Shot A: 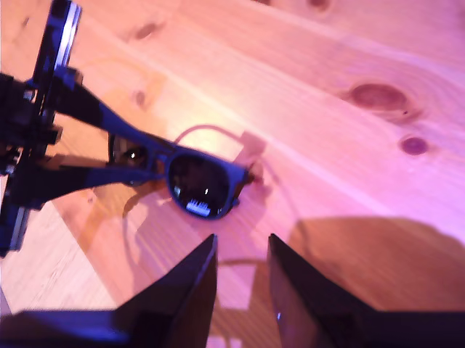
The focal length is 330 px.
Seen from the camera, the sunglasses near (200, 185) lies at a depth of 9.1 inches.
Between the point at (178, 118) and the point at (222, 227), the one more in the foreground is the point at (222, 227).
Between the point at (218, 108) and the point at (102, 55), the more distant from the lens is the point at (102, 55).
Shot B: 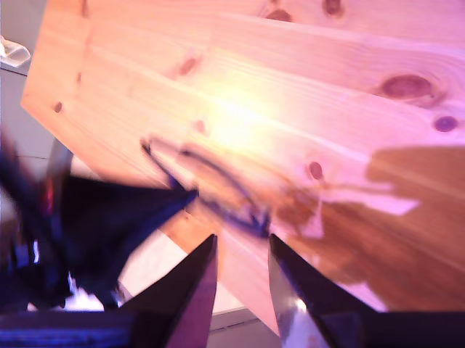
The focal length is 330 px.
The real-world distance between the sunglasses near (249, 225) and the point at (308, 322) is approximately 9.9 inches.
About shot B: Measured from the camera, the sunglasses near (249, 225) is 13.1 inches away.
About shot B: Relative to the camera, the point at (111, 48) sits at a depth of 21.0 inches.
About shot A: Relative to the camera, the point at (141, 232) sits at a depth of 10.7 inches.
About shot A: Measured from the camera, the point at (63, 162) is 8.8 inches away.
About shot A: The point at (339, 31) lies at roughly 9.6 inches from the camera.
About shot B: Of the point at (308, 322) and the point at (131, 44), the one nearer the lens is the point at (308, 322).
